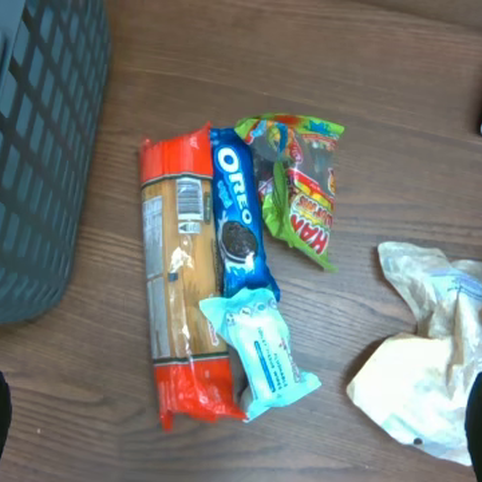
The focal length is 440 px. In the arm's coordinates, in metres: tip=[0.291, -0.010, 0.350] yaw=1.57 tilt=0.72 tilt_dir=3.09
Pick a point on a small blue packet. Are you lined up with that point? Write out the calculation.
Small blue packet: at (236, 206)
Spot straight below the gripper: (216, 369)
Gap right in the image ~ 0.018 m
Gap up in the image ~ 0.160 m
Image right, in the arm's axes = (cos(yaw), sin(yaw)) = (cos(1.57), sin(1.57)) = (0.001, 1.000)
Image up, in the arm's axes = (-sin(yaw), cos(yaw)) = (-1.000, 0.001)
Move = gap right * image right + gap up * image up = 0.018 * (0.001, 1.000) + 0.160 * (-1.000, 0.001) = (-0.160, 0.018) m
New position = tip + move = (0.291, -0.010) + (-0.160, 0.018) = (0.131, 0.008) m
Distance to move = sqrt((-0.160)**2 + 0.018**2) = 0.161 m
Lined up (within 0.02 m)? 0.161 >= 0.02, so no
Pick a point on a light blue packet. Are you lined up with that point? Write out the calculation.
Light blue packet: at (245, 316)
Spot straight below the gripper: (216, 369)
Gap right in the image ~ 0.026 m
Gap up in the image ~ 0.047 m
Image right, in the arm's axes = (cos(yaw), sin(yaw)) = (cos(1.57), sin(1.57)) = (0.001, 1.000)
Image up, in the arm's axes = (-sin(yaw), cos(yaw)) = (-1.000, 0.001)
Move = gap right * image right + gap up * image up = 0.026 * (0.001, 1.000) + 0.047 * (-1.000, 0.001) = (-0.047, 0.026) m
New position = tip + move = (0.291, -0.010) + (-0.047, 0.026) = (0.244, 0.016) m
Distance to move = sqrt((-0.047)**2 + 0.026**2) = 0.054 m
Lined up (within 0.02 m)? 0.054 >= 0.02, so no
